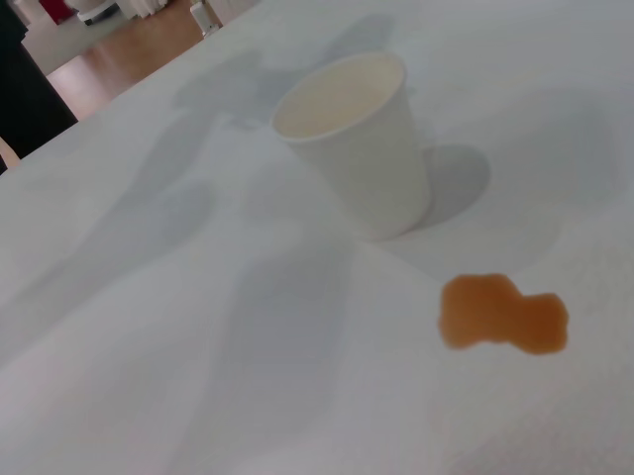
**Question:** If you cut the photo in half but wanted to keep the stain, which half would you throw away, left or right?
**Answer:** left

**Question:** If the stain should be pushed toward the cup, do the fingers go on its left or right side in the camera image?
**Answer:** right

**Question:** If someone viewed this photo upside down, would the cup look higher than the stain to them?
**Answer:** no

